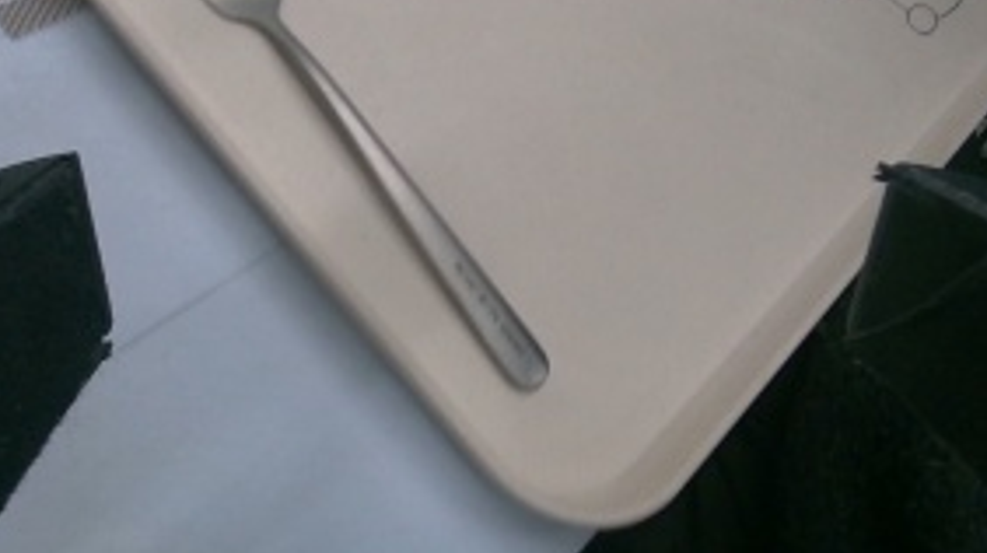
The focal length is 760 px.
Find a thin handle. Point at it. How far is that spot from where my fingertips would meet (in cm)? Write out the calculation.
Where the fingertips would meet: pixel (460, 223), depth ≈ 10.8 cm
Thin handle: pixel (484, 309), depth ≈ 20.4 cm
Forward = object depth - fingertip depth = 20.4 - 10.8 = 9.6 cm
Right of the fingertips ≈ 1.1 cm
Down from the fingertips ≈ 1.9 cm
Total distance = sqrt(forward^2 + right^2 + down^2) = sqrt(9.6^2 + 1.1^2 + 1.9^2) = 9.8 cm
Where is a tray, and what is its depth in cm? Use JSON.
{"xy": [642, 26], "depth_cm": 27.2}
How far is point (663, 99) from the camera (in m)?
0.259
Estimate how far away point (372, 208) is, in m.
0.209
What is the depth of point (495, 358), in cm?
20.0
